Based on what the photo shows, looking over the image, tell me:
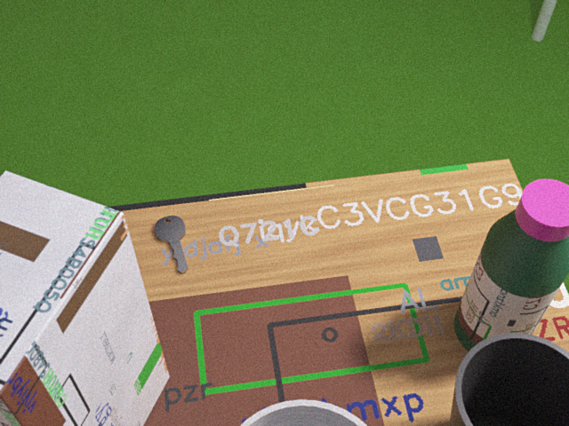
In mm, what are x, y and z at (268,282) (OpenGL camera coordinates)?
(-11, -47, -504)

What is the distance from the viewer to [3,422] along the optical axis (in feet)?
1.018

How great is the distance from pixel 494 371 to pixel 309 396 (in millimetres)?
113

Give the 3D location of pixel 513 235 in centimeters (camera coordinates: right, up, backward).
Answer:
(11.9, -1.2, -39.0)

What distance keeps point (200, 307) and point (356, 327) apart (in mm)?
102

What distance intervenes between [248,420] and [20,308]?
12.6 centimetres

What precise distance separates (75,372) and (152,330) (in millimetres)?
80

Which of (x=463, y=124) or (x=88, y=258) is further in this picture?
(x=463, y=124)

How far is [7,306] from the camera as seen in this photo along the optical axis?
0.970 ft

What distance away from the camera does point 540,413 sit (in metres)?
0.415

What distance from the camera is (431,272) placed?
0.509 metres

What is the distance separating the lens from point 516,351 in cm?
39.6

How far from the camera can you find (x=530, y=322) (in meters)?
0.432

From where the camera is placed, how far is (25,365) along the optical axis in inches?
11.23

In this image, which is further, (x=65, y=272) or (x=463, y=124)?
(x=463, y=124)

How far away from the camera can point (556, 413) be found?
1.319ft

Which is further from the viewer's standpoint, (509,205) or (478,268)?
(509,205)
